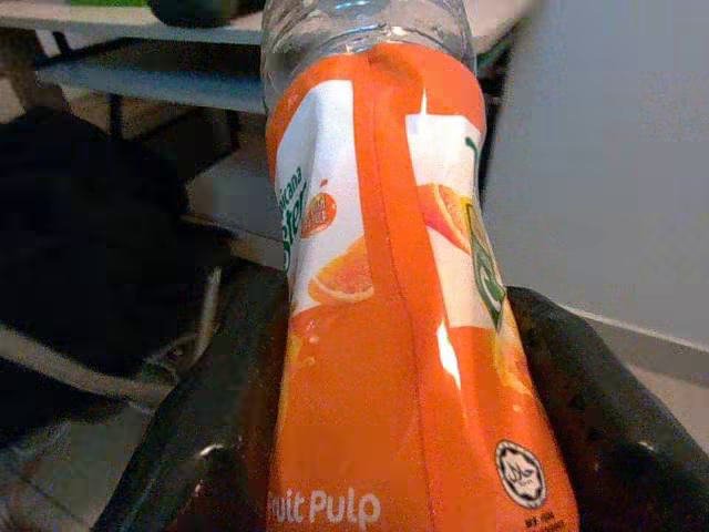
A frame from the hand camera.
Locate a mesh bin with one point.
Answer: no mesh bin in this image
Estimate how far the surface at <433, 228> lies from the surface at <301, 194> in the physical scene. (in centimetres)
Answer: 3.0
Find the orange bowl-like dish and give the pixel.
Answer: no orange bowl-like dish visible
